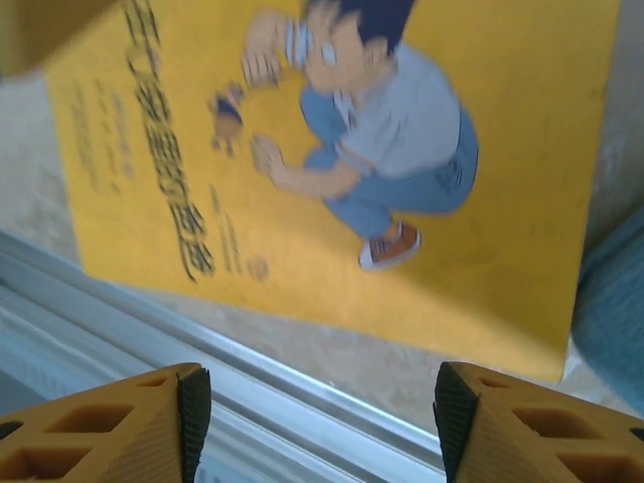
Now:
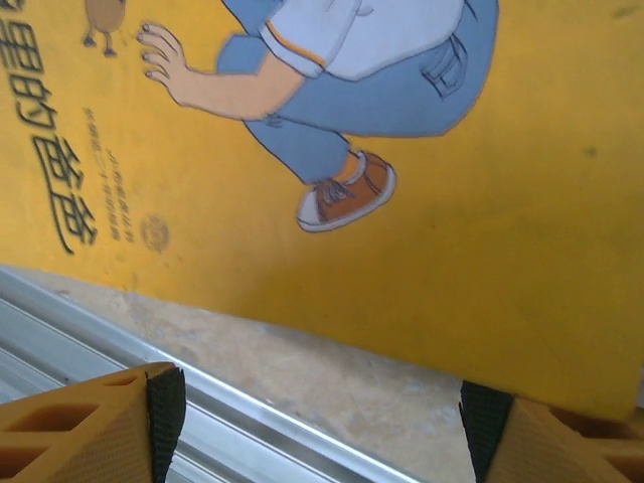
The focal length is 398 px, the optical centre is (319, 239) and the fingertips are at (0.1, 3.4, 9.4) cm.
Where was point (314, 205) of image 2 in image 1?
[369, 253]
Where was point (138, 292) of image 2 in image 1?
[245, 307]
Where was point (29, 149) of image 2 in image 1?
[166, 210]
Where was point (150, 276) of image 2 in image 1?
[253, 296]
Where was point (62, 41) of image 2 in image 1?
[196, 143]
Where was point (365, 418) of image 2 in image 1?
[403, 393]
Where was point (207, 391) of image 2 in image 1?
[285, 378]
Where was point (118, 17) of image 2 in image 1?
[237, 131]
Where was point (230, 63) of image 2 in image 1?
[314, 164]
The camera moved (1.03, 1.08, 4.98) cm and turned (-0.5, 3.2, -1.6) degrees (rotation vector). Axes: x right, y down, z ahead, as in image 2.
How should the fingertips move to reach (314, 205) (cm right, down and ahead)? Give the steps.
Same point in image 1: (369, 253)
Lens distortion: small
Without the rotation = (369, 253) rotated by (0.5, -3.2, 1.6) degrees = (346, 251)
Disparity in y = 251 − 205 = 46 px
Pixels from centre = 251 − 239 = 12 px
Depth = (focal length × move down − pixels from centre × move ahead) ÷ disparity = (398 × 1.08 − 12 × 4.98) ÷ 46 = (429.84 − 59.76) ÷ 46 = 370.08 ÷ 46 = 8.0 cm
Right of the camera = (x − centre x) × depth ÷ focal length = (314 − 319) × 8.0 ÷ 398 = -0.1 cm
Down from the camera = (y − centre y) × depth ÷ focal length = (205 − 239) × 8.0 ÷ 398 = -0.7 cm
From the fingertips = (right, down, depth) − fingertips = (-0.1, -0.7, 8.0) − (0.1, 3.4, 9.4) = (-0.2, -4.1, -1.4) cm
Is that point where the fingertips would close? no
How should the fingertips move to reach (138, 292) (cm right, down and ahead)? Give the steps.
Same point in image 1: (245, 307)
Lens distortion: small
Without the rotation = (245, 307) rotated by (0.5, -3.2, 1.6) degrees = (220, 302)
Disparity in x = 220 − 138 = 82 px
Pixels from centre = 220 − 319 = -99 px
Depth = (focal length × move right − pixels from centre × move ahead) ÷ disparity = (398 × 1.03 − (-99) × 4.98) ÷ 82 = (409.94 − (-493.02)) ÷ 82 = 902.96 ÷ 82 = 11.0 cm
Right of the camera = (x − centre x) × depth ÷ focal length = (138 − 319) × 11.0 ÷ 398 = -5.0 cm
Down from the camera = (y − centre y) × depth ÷ focal length = (292 − 239) × 11.0 ÷ 398 = 1.5 cm
From the fingertips = (right, down, depth) − fingertips = (-5.0, 1.5, 11.0) − (0.1, 3.4, 9.4) = (-5.1, -1.9, 1.6) cm
Is that point where the fingertips would close? no
